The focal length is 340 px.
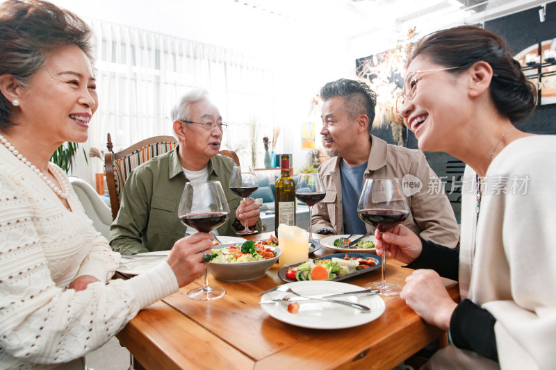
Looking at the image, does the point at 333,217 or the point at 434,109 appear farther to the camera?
the point at 333,217

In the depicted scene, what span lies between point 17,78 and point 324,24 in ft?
22.1

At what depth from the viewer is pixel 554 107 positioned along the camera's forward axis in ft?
15.5

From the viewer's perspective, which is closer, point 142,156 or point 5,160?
point 5,160

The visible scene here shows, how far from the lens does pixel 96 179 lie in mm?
5152

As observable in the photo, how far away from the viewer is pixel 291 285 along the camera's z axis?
895 mm

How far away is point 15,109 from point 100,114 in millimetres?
4719

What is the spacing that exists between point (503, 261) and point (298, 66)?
7276 millimetres

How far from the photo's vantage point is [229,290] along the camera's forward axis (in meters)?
0.96

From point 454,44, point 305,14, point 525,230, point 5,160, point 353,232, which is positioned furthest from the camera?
point 305,14

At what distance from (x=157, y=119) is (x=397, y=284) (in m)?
5.50

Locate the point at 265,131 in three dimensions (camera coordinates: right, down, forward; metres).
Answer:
(-0.27, -1.12, 7.19)

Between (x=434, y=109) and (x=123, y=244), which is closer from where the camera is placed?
(x=434, y=109)

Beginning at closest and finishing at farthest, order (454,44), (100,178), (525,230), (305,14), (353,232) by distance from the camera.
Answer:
(525,230), (454,44), (353,232), (100,178), (305,14)

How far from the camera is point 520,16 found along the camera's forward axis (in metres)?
5.04

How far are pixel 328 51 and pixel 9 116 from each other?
743 centimetres

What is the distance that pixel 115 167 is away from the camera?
217 centimetres

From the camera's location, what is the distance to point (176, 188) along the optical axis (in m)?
2.04

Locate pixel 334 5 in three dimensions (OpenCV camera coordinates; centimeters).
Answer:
(95, -299, 571)

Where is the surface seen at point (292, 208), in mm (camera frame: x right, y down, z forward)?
(60, 99, 1430)

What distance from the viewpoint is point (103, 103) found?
525cm

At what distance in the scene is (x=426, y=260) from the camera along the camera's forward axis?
1128 millimetres

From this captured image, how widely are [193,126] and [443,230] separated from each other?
157 centimetres
